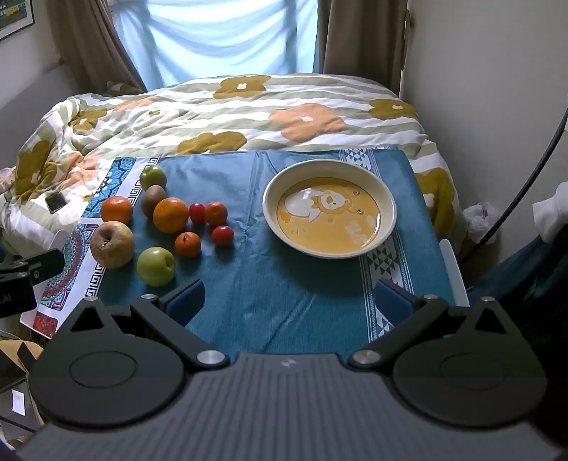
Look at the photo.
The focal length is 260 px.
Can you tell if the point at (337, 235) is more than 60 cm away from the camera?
nope
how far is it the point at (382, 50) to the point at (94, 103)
They're about 176.7 cm apart.
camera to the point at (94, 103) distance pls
It's roughly 117.3 cm from the lens.
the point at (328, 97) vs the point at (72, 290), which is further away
It's the point at (328, 97).
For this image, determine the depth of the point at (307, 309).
That's 31.7 cm.
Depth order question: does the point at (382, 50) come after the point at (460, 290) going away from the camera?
yep
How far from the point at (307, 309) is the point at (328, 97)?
Roughly 104.2 cm.
